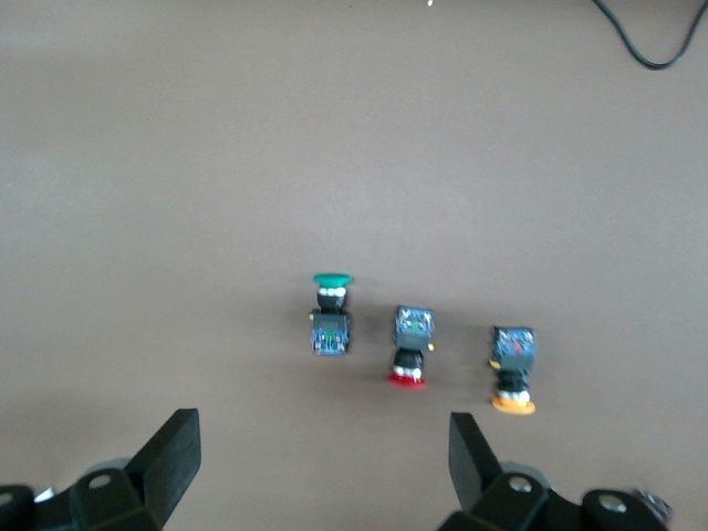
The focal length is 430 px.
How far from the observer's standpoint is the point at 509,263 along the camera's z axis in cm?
42.8

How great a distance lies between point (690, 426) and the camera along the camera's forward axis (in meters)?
0.42

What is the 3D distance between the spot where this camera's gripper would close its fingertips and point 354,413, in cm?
29.6

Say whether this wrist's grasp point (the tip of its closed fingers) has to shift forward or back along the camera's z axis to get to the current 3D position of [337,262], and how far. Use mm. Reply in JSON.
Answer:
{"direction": "forward", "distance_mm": 277}

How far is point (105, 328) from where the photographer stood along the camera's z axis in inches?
18.18

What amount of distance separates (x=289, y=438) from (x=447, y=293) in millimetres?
225

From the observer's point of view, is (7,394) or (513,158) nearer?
(513,158)

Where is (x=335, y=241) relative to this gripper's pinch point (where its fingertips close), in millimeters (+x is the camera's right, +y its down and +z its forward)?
(-11, -86, 276)

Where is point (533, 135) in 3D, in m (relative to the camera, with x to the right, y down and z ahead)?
(0.175, -0.130, 0.421)

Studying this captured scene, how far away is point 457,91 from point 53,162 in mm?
434

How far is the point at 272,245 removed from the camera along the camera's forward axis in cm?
44.5

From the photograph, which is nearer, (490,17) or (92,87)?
(490,17)

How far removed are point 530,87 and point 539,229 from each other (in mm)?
140

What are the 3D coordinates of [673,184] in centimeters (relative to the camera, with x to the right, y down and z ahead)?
(30.9, -8.1, 41.3)

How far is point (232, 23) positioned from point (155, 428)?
0.44 meters

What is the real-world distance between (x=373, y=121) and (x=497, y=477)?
38.0cm

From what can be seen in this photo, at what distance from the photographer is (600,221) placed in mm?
420

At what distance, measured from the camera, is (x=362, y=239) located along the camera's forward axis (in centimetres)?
43.8

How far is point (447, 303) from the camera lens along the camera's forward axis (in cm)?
43.4

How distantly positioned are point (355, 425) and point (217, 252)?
9.11 inches

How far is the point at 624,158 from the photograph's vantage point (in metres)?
0.42

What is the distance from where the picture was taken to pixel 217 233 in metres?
0.45

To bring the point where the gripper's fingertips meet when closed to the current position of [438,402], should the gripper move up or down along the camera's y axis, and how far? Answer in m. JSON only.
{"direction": "down", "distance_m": 0.079}

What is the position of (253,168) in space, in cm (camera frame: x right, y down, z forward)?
(-10.7, -10.2, 44.3)
